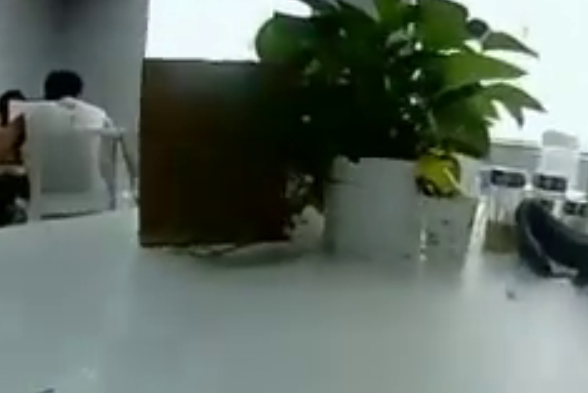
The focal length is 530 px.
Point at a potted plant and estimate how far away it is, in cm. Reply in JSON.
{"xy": [384, 88], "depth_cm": 60.6}
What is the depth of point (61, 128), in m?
2.246
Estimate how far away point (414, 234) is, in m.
0.658
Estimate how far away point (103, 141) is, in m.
2.358
